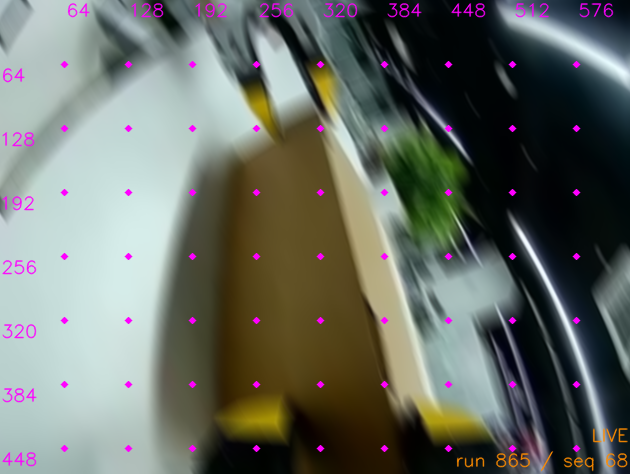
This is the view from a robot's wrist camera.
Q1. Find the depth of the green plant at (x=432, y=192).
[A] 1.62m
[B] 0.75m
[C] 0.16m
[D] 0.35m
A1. [B]

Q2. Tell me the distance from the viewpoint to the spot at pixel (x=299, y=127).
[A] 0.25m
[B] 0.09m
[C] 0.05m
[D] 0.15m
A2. [A]

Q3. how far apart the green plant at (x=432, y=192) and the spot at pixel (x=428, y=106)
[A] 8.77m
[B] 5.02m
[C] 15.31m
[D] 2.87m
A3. [B]

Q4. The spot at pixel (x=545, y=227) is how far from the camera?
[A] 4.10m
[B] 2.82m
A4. [B]

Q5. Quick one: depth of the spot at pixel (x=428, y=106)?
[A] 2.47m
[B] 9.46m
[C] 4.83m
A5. [C]

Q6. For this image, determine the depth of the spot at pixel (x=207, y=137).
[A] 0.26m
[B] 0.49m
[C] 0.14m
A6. [A]

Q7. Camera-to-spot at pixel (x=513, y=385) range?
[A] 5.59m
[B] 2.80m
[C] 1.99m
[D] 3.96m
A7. [D]

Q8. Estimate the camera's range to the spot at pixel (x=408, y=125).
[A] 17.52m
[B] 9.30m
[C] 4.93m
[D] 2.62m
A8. [C]

